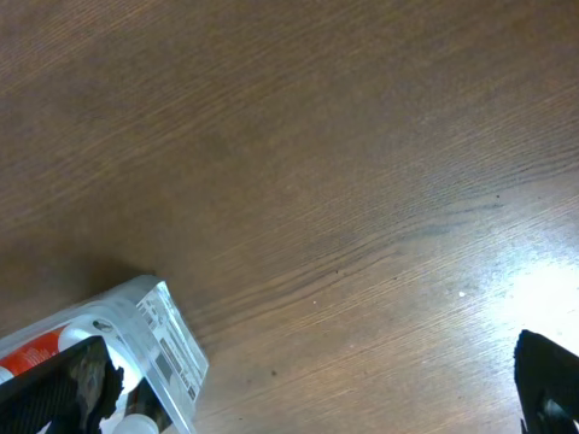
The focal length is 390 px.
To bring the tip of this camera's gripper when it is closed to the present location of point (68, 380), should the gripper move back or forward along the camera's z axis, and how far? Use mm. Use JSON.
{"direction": "back", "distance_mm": 20}

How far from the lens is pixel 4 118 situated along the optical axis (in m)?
0.335

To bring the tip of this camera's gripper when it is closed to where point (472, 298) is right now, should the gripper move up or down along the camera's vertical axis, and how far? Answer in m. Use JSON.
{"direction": "down", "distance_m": 0.039}

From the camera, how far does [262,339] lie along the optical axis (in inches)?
14.36

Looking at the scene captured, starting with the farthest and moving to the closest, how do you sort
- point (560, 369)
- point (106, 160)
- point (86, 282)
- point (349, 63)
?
point (86, 282), point (106, 160), point (349, 63), point (560, 369)

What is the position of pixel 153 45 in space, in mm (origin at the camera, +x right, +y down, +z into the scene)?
(-110, -140, 318)

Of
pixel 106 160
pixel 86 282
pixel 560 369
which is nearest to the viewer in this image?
pixel 560 369

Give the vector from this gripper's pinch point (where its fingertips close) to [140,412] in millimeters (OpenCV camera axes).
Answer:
(-108, 105, 184)

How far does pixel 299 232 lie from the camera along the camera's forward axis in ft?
1.124

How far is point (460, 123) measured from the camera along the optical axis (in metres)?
0.318

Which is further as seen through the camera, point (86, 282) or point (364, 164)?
point (86, 282)

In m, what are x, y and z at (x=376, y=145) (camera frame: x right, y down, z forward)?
(0.073, -0.060, 0.325)

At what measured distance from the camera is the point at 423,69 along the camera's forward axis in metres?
0.311

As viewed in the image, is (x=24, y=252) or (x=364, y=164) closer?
(x=364, y=164)

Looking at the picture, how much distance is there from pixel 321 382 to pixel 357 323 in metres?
0.069

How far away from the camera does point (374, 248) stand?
13.49 inches

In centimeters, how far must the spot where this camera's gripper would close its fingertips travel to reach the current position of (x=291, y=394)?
31.2

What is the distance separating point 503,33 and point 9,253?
0.465 m

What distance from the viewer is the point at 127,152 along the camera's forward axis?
336 millimetres

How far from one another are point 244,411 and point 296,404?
51 mm

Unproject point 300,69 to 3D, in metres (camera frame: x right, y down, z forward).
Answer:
(0.009, -0.120, 0.316)

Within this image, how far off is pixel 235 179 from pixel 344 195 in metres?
0.094

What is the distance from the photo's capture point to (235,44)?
0.315 metres

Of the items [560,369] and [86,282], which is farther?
[86,282]

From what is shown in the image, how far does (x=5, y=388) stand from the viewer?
0.072 m

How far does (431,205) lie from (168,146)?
0.230 meters

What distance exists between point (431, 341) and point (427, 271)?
68mm
